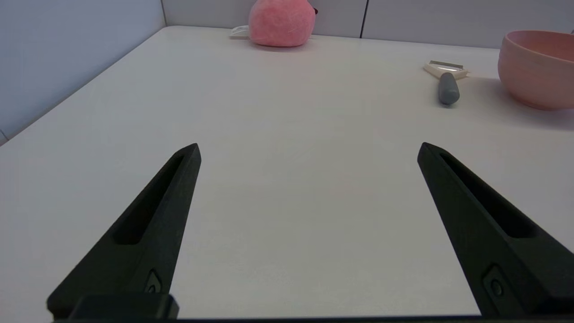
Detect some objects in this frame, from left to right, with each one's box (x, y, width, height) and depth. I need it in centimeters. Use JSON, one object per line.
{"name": "pink plush toy", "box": [249, 0, 68, 47], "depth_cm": 48.3}
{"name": "vegetable peeler", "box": [423, 61, 45, 44], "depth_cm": 44.5}
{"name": "pink bowl", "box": [498, 31, 76, 79], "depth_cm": 34.7}

